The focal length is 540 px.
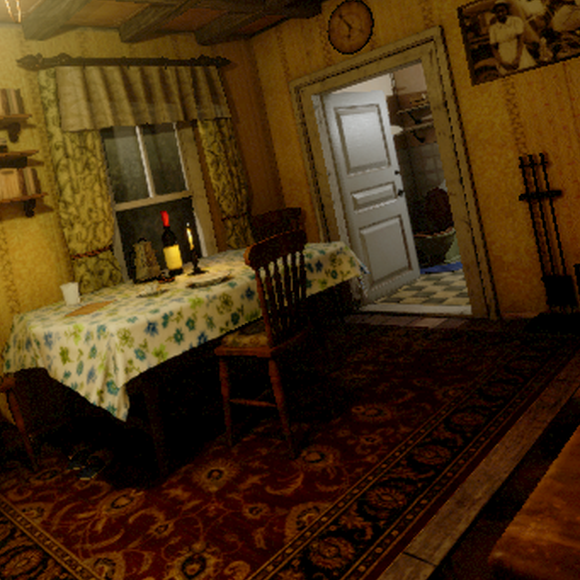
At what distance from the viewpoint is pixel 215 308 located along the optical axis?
3056 mm

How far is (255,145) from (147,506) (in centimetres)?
362

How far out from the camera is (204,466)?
3.01 metres

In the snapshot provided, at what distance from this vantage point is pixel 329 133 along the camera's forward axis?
205 inches

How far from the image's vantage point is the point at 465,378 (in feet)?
11.9

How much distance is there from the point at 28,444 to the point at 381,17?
411 centimetres

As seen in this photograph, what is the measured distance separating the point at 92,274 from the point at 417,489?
2.50m

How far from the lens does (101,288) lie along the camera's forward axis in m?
3.91

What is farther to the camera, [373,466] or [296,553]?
[373,466]

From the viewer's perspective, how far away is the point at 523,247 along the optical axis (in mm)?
4350

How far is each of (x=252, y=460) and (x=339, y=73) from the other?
11.1 feet

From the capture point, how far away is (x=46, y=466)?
325 centimetres

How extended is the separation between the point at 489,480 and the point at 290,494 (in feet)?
2.74

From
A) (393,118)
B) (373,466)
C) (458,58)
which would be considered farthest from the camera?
(393,118)

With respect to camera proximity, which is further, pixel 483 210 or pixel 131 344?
pixel 483 210

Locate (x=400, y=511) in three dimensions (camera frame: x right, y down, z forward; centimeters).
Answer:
(41, 85, 246)

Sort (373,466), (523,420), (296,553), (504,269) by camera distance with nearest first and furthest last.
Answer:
(296,553)
(373,466)
(523,420)
(504,269)

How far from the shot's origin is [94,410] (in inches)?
134

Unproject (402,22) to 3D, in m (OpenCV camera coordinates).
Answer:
(0.90, -2.18, 4.32)

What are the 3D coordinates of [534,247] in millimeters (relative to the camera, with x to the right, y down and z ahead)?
(1729, -357, 4300)

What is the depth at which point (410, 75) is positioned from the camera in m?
7.16

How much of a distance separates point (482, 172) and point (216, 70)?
7.75 feet

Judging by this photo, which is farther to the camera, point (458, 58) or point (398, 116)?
point (398, 116)
